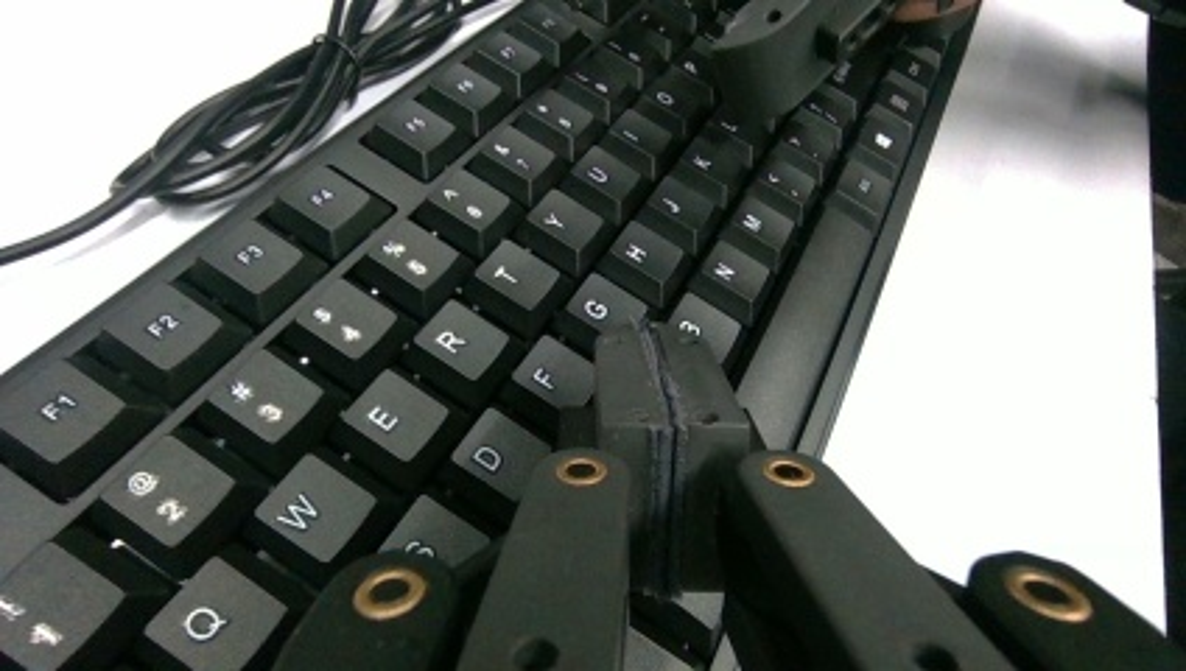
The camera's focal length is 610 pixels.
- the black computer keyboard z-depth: 11.1 cm
